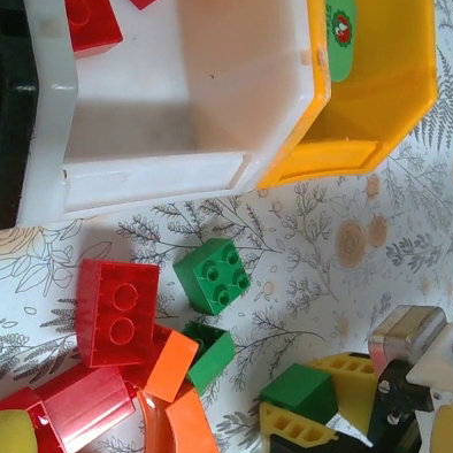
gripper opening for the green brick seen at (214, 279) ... 3.5 centimetres
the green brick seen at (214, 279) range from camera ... 24.1 centimetres
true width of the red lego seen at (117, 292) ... 3.5 centimetres
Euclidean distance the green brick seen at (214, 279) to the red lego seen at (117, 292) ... 5.6 centimetres
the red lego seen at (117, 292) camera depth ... 20.7 centimetres
